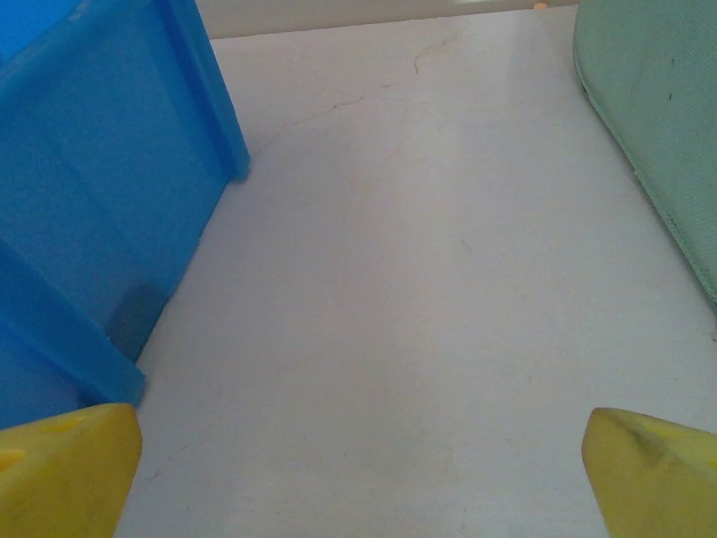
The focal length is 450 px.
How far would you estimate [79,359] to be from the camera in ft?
0.475

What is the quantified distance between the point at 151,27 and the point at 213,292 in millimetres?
113

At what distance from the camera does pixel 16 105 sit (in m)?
0.121

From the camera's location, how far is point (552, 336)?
17.4 cm

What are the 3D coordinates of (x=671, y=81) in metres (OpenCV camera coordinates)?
(0.131, -0.079, 0.187)

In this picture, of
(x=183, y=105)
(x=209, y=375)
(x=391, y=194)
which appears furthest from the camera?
(x=391, y=194)

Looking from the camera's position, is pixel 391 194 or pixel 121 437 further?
pixel 391 194

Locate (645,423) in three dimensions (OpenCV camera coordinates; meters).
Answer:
(0.053, 0.028, 0.083)

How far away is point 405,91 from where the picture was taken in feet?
0.972

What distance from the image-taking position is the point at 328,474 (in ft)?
0.501

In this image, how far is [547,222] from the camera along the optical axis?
21.0 cm

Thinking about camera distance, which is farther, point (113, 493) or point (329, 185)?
point (329, 185)

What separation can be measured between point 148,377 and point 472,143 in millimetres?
202

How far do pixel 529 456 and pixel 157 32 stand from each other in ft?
0.694

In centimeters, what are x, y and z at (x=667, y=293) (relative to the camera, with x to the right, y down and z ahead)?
(12.3, 1.0, 17.9)

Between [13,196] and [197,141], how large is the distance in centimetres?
10.7

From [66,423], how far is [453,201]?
0.187 m

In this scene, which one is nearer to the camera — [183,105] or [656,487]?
[656,487]

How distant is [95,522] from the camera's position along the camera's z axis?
0.081 metres

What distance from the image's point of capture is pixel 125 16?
15.9cm

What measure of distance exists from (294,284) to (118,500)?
0.412 ft

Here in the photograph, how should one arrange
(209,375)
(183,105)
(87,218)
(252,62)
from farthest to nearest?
(252,62)
(183,105)
(209,375)
(87,218)

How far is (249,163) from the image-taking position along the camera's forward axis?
268 millimetres
